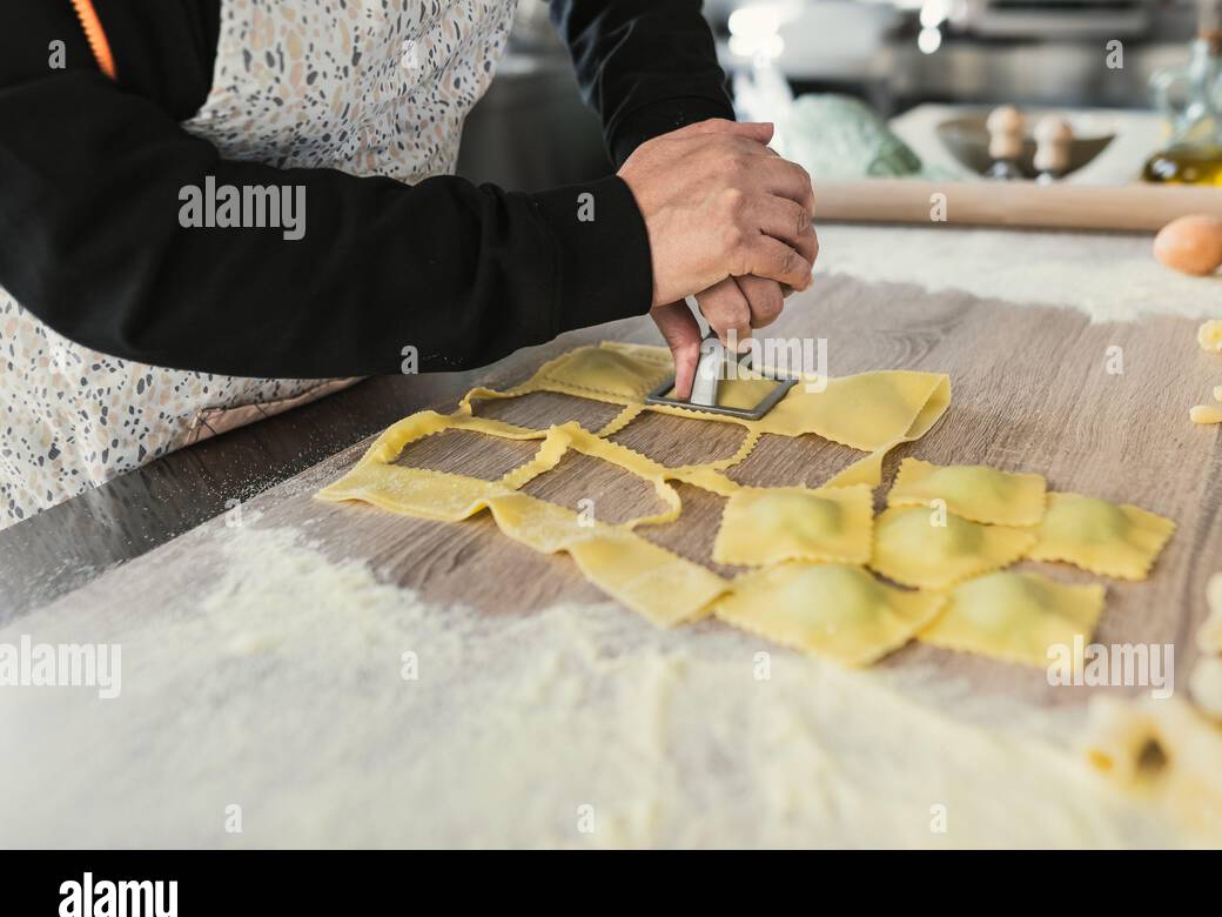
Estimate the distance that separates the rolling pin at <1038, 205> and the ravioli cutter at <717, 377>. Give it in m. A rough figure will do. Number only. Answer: 0.35
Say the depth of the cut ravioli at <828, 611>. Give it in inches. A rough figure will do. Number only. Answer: 21
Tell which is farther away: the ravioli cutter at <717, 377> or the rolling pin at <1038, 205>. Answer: rolling pin
